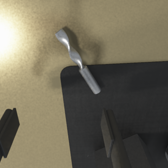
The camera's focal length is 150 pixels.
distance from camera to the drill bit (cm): 14
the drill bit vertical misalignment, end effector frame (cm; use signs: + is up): 4
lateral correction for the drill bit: right
